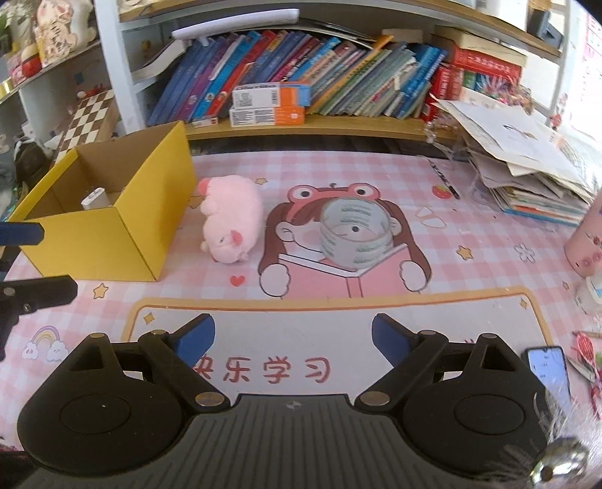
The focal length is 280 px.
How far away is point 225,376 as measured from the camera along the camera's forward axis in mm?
236

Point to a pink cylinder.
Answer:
[587, 241]

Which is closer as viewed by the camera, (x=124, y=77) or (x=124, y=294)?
(x=124, y=294)

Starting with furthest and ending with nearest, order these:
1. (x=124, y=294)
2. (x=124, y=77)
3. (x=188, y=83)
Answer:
(x=188, y=83), (x=124, y=77), (x=124, y=294)

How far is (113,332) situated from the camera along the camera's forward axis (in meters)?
0.263

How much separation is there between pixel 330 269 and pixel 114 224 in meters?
0.239

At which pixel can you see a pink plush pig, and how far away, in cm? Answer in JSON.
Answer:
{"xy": [233, 222], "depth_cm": 29.6}

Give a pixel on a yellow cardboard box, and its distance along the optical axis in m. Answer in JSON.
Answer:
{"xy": [113, 241], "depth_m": 0.256}

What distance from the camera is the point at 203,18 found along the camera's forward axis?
0.510 metres

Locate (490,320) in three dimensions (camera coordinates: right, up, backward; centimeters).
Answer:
(22.6, -7.9, -25.5)

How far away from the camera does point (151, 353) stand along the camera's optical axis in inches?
2.91

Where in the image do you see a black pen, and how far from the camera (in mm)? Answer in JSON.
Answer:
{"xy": [444, 179], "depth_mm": 437}

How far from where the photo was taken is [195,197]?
421 mm

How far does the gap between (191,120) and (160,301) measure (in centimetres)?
43.8

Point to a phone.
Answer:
[548, 371]

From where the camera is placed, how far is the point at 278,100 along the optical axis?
0.470 metres

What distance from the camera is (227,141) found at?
23.65 inches

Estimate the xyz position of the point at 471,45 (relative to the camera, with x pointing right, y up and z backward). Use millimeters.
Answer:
(370, 423, -371)

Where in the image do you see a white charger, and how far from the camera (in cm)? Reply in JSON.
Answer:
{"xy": [94, 198], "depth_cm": 35.7}

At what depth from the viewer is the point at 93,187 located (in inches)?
17.19

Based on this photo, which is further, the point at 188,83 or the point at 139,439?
the point at 188,83

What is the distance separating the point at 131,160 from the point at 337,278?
38.5 cm

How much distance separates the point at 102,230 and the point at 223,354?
0.179m
